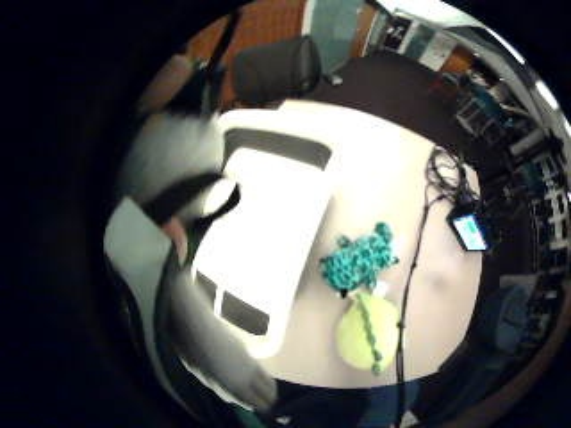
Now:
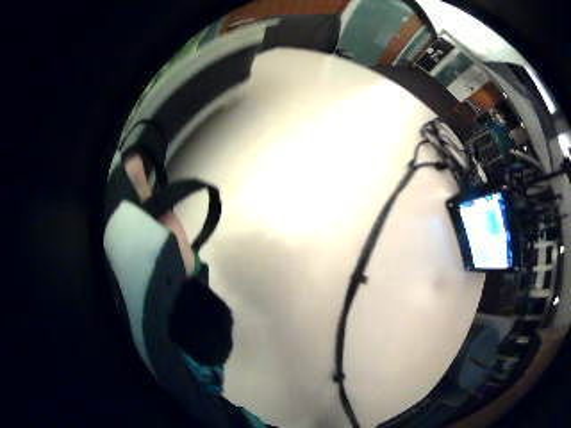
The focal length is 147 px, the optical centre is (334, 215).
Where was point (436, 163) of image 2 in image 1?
[437, 197]
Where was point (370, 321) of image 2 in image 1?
[418, 292]
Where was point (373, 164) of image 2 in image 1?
[406, 213]
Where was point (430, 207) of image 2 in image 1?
[438, 227]
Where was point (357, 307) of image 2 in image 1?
[412, 287]
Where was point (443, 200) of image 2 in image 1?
[445, 218]
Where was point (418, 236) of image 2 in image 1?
[433, 245]
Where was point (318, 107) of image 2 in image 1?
[364, 176]
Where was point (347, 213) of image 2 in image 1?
[400, 245]
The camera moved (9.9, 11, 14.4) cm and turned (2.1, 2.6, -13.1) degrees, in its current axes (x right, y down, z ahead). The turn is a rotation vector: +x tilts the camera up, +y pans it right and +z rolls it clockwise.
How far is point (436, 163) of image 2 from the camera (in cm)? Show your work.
Same point in image 1: (437, 197)
Lens distortion: too large to triangulate
Depth: about 19.0 cm
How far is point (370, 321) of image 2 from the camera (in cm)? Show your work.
Same point in image 1: (418, 292)
Lens distortion: too large to triangulate
Depth: about 13.6 cm
